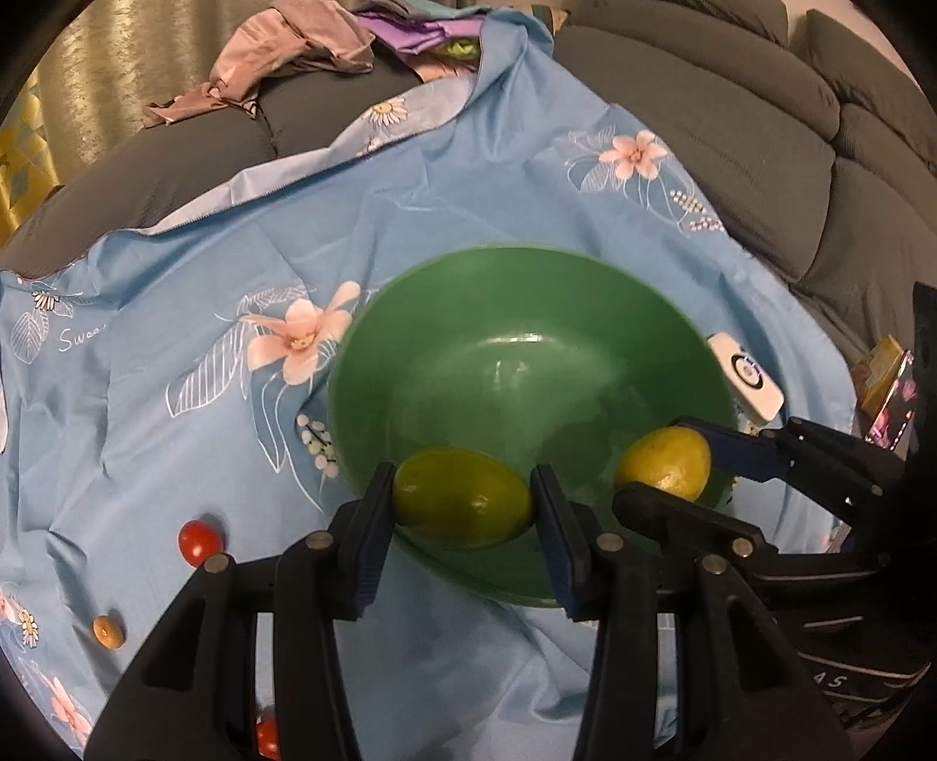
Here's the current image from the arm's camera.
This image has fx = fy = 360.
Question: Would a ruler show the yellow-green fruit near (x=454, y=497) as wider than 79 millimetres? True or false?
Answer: False

